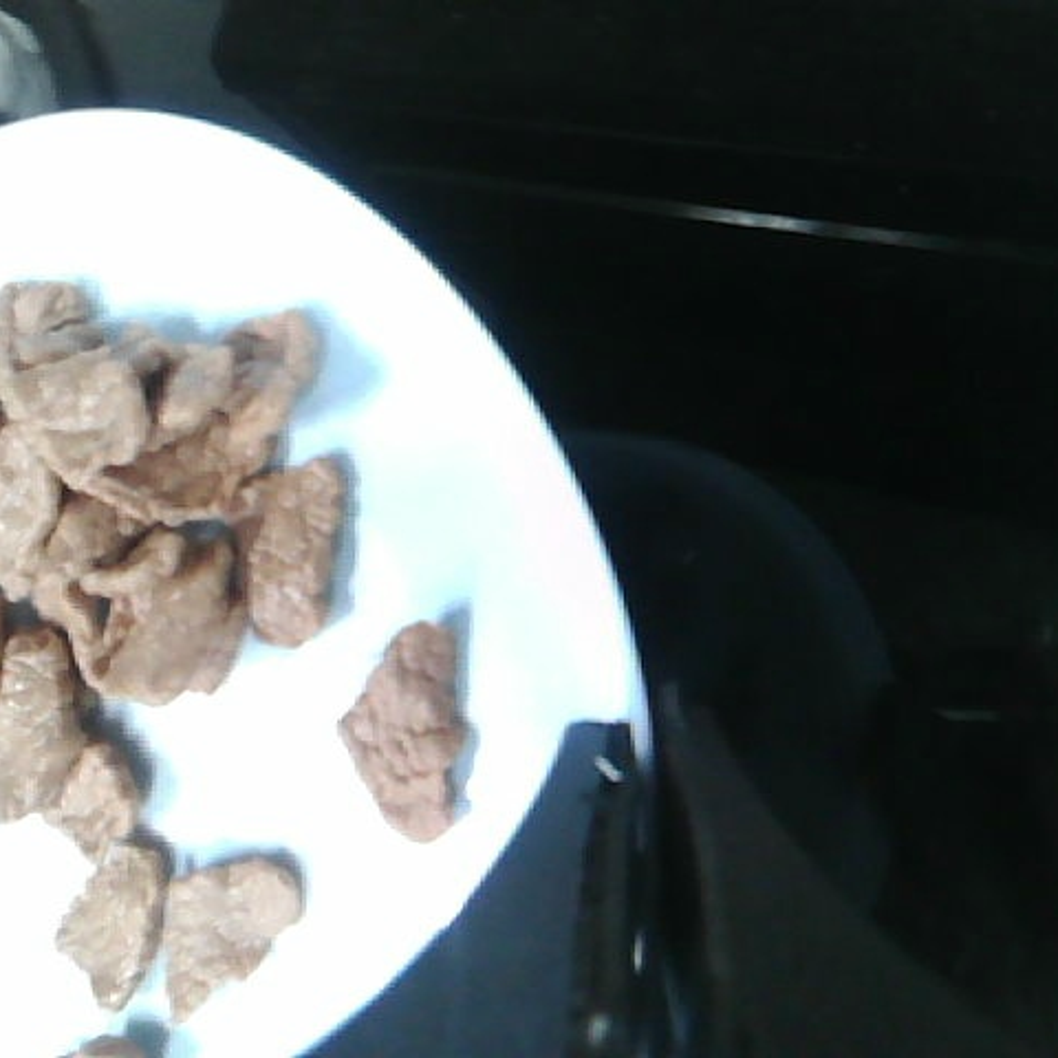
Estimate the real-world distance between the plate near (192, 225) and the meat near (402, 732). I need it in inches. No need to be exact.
3 inches
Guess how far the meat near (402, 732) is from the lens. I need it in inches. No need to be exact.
5 inches
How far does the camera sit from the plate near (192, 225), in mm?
137 millimetres
